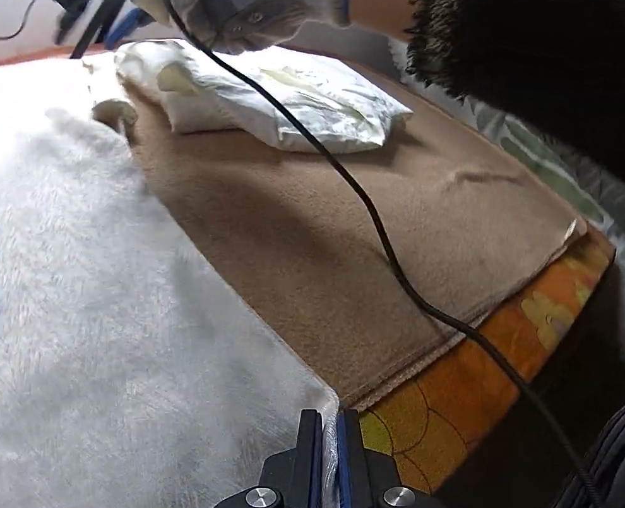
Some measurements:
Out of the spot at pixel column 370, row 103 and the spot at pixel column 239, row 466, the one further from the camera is the spot at pixel column 370, row 103.
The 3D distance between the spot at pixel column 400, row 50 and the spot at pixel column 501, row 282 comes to 612 mm.
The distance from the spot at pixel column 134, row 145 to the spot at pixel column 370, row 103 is 198 mm.
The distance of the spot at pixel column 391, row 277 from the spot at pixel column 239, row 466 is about 120 mm.
